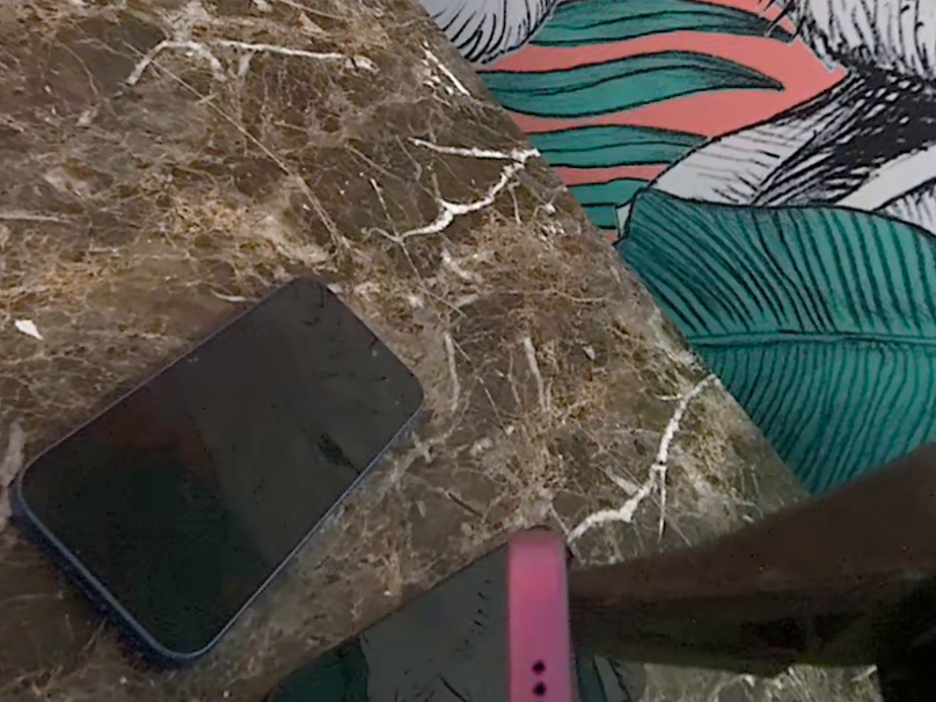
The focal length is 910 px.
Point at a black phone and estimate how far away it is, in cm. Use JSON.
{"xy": [183, 495], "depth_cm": 27.8}
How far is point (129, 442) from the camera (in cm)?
27.9
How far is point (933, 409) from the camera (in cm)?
56.9
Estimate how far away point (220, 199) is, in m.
0.38
